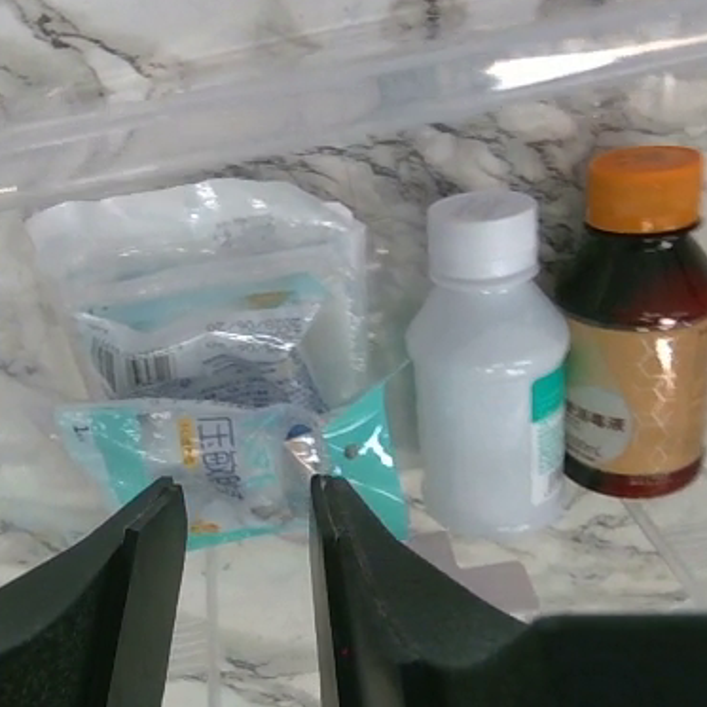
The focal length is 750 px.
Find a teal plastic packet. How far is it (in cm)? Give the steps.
Pixel: (239, 463)
Edge pixels: (95, 479), (396, 461)
Size in the image = √((396 - 95)² + (479 - 461)²) = 302 px
Actual size ≈ 8.5 cm
Distance from the camera = focal length · actual size / size in the image = 750 · 8.5 / 302 = 21.1 cm
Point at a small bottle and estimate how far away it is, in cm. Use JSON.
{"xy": [488, 340], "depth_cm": 19.9}
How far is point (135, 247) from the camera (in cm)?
21.8
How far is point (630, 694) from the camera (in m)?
0.032
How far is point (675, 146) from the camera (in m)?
0.201
